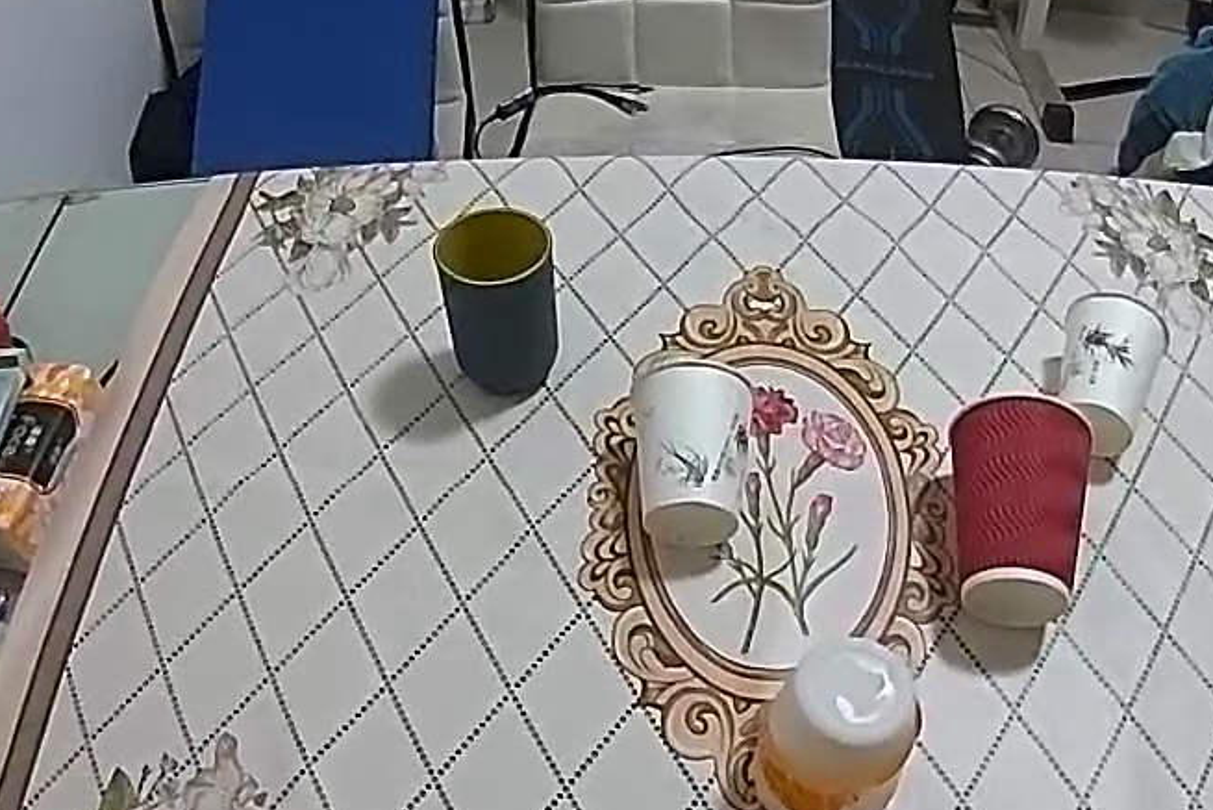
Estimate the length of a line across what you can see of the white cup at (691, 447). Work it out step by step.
True size ≈ 11.2 cm
Edges: (691, 356), (691, 551)
Size in pixels = 551 - 356 = 195 px
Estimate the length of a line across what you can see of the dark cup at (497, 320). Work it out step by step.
True size ≈ 11.7 cm
Edges: (490, 208), (502, 393)
Size in pixels = √((502 - 490)² + (393 - 208)²) = 185 px
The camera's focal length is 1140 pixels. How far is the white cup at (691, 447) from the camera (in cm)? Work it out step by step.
Distance from the camera = focal length × true size / size in pixels = 1140 × 11.2 / 195 = 65.5 cm
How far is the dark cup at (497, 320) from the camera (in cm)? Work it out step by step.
Distance from the camera = focal length × true size / size in pixels = 1140 × 11.7 / 185 = 72.1 cm
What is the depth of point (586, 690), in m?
0.61
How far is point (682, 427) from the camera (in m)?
0.63
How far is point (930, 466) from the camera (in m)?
0.69
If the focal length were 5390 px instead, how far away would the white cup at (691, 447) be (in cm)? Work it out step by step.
Distance from the camera = focal length × true size / size in pixels = 5390 × 11.2 / 195 = 309.6 cm
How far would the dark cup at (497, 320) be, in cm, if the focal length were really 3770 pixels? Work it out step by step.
Distance from the camera = focal length × true size / size in pixels = 3770 × 11.7 / 185 = 238.4 cm
